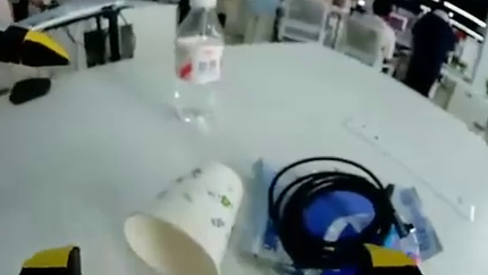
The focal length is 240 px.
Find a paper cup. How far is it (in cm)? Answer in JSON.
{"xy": [179, 235], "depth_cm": 13.0}
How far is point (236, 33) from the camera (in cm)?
393.8
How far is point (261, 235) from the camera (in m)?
0.181
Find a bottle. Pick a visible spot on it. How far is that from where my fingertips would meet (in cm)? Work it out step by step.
Where the fingertips would meet: pixel (238, 244), depth ≈ 12.8 cm
Bottle: pixel (199, 39), depth ≈ 25.7 cm
Ahead = object depth - fingertip depth = 25.7 - 12.8 = 12.9 cm
Right of the fingertips ≈ -3.3 cm
Down from the fingertips ≈ -17.7 cm
Total distance = √(ahead² + right² + down²) = √(12.9² + (-3.3)² + (-17.7)²) = 22.1 cm
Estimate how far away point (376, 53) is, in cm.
174.5
